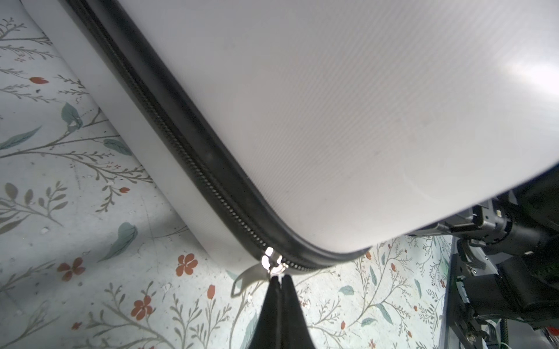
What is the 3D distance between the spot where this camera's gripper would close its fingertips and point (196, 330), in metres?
0.098

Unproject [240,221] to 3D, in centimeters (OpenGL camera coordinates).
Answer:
(-1.7, -1.9, -8.6)

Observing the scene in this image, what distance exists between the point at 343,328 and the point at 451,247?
16.59 inches

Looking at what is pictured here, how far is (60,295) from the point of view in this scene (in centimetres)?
11.9

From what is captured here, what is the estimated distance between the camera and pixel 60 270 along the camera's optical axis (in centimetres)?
12.3

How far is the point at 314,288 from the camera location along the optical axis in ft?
0.707

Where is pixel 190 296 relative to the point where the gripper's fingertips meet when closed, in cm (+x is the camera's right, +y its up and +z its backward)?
(-6.9, -3.8, -5.8)

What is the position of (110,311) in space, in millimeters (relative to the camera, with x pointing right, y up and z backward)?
(-110, -83, -127)

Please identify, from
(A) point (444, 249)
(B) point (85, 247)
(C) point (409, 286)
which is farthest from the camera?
(A) point (444, 249)

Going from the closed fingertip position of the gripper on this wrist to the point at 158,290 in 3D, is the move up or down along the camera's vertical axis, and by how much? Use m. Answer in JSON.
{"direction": "down", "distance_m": 0.029}

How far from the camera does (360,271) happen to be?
26.5 cm

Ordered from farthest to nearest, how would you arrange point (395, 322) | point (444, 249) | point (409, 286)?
point (444, 249), point (409, 286), point (395, 322)

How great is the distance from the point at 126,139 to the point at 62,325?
4.62 inches

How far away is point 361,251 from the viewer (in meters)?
0.086

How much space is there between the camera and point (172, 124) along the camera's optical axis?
8.5cm

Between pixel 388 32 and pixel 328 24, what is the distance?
0.013 meters

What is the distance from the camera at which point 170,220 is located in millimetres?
170

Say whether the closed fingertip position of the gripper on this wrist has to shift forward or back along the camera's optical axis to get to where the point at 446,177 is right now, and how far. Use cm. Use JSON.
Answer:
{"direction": "back", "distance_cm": 4.4}

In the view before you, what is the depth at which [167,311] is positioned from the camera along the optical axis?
5.57 inches

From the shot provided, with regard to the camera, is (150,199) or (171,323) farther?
(150,199)

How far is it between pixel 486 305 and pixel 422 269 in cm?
11.5

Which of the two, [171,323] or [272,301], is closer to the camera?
[272,301]

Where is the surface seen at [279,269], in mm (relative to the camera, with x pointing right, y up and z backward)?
(0, -41, -90)

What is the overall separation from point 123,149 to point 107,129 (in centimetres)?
2.3

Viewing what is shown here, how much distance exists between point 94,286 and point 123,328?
32mm

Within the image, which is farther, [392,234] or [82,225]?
[82,225]

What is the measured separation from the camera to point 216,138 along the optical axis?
7.7 centimetres
